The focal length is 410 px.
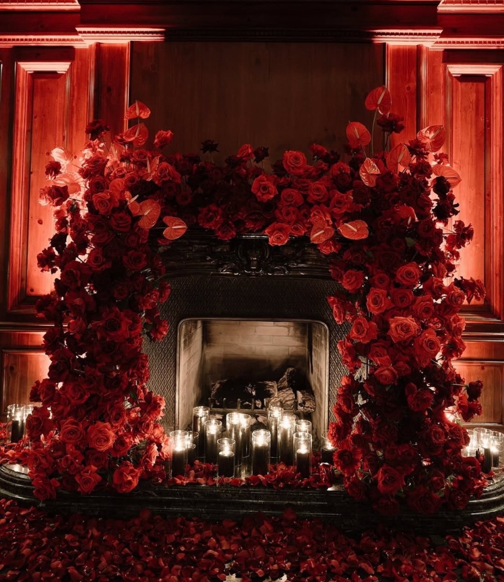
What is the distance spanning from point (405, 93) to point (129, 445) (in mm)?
2617

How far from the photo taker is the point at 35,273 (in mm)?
2848

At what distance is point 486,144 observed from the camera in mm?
2756

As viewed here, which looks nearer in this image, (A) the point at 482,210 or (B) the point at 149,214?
(B) the point at 149,214

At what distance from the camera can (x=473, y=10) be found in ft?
9.02

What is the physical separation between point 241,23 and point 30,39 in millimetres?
1485

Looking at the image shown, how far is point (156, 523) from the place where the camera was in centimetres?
197

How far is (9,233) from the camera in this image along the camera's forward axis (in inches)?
112

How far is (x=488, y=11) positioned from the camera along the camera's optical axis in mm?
2746

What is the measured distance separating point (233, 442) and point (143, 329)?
2.60 feet

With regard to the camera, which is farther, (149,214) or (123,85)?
(123,85)

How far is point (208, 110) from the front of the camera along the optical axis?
2.61m

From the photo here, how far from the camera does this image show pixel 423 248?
77.1 inches

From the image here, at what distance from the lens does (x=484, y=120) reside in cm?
277

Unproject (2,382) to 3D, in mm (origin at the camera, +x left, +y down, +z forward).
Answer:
(1726, 633, 2848)

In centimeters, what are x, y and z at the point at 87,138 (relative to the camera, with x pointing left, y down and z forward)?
(106, -99, 267)

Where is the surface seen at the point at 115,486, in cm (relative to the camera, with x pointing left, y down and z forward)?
(65, 94, 197)

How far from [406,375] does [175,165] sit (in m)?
1.54

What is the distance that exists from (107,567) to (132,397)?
0.72 meters

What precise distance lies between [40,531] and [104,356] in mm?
852

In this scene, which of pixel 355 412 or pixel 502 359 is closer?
pixel 355 412
